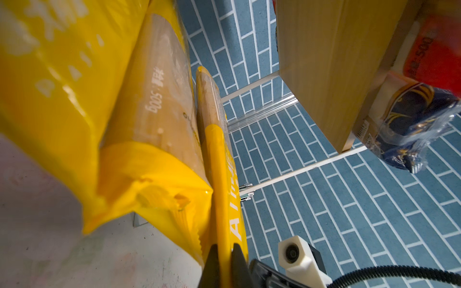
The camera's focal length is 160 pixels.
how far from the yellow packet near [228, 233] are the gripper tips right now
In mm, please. 18mm
